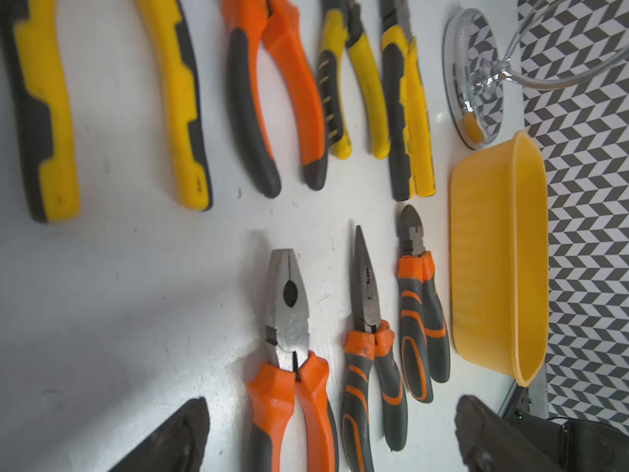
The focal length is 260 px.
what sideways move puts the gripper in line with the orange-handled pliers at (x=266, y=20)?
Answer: Roughly 2.5 cm to the left for the orange-handled pliers at (x=266, y=20).
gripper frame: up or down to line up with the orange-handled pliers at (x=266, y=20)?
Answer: In the gripper's own frame, the vertical direction toward the orange-handled pliers at (x=266, y=20) is up.
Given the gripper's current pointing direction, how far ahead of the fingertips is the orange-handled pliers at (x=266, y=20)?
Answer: 10.0 cm more.
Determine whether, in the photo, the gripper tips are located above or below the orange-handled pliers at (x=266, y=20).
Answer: In the photo, the gripper tips are below the orange-handled pliers at (x=266, y=20).
